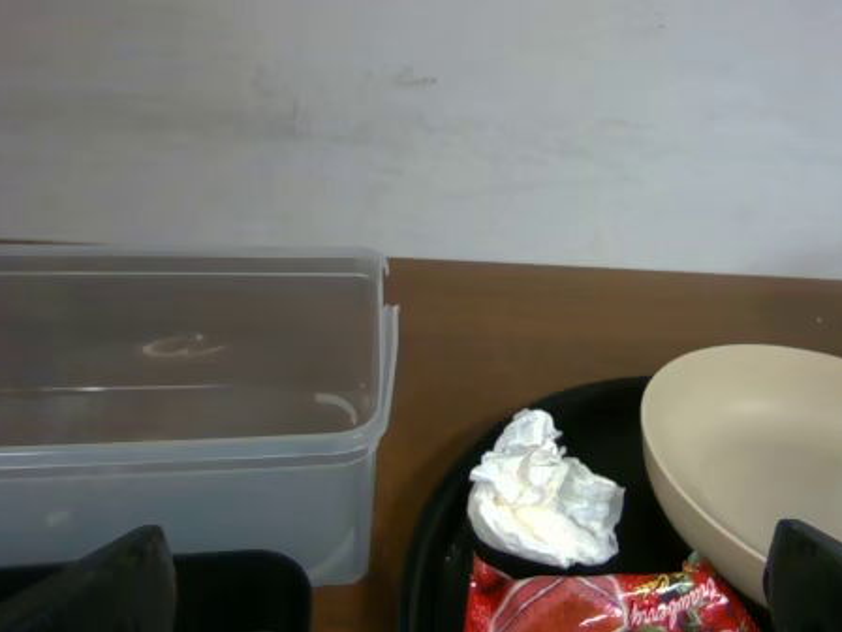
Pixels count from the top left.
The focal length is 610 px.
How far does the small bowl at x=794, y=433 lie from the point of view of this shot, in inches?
15.5 in or so.

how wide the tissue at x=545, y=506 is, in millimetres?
76 mm or so.

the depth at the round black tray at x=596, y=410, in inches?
Roughly 16.2 in.

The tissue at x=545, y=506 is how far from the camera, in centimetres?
Its depth is about 29.7 cm.

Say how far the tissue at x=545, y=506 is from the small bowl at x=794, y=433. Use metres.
roughly 0.198 m

